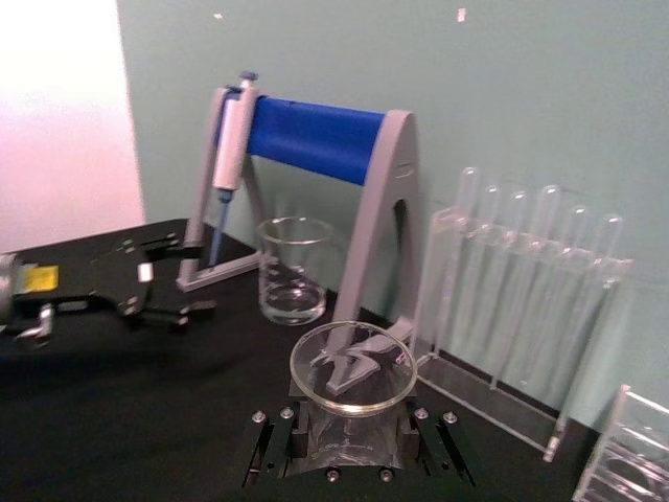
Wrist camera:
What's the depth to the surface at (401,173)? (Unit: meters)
0.380 meters.
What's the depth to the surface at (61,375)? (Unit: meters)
0.414 meters.
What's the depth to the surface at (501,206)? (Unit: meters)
0.354 meters.
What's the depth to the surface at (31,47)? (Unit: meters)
0.776 meters.
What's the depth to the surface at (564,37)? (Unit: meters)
0.335 meters.
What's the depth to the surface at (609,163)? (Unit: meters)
0.336 meters.
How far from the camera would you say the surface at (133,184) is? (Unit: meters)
1.000 meters.
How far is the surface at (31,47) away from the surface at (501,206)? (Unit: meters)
0.902 meters.
